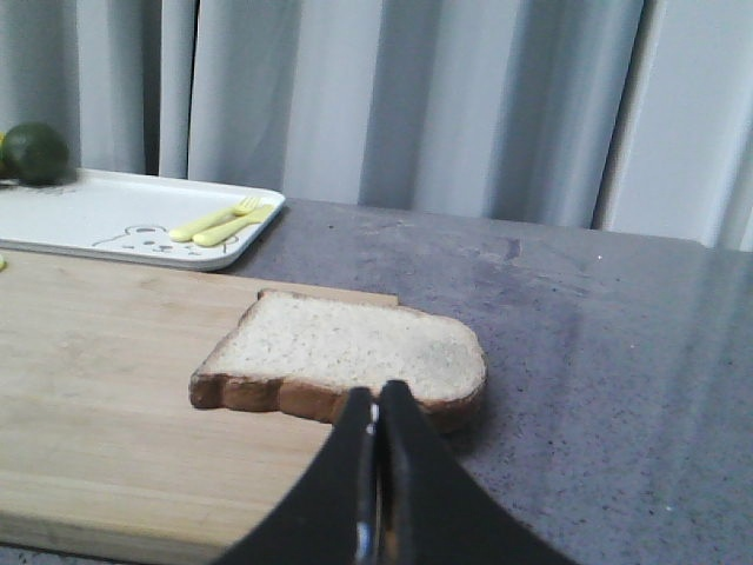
Q: In the wrist view, how should the gripper be shifted to sit in line with the bare wooden cutting board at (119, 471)? No need to be exact.
A: left by 4 inches and down by 3 inches
Q: If the end effector travels 8 inches straight along where it's pointed, does it stop short of the bare wooden cutting board? (yes/no)
A: no
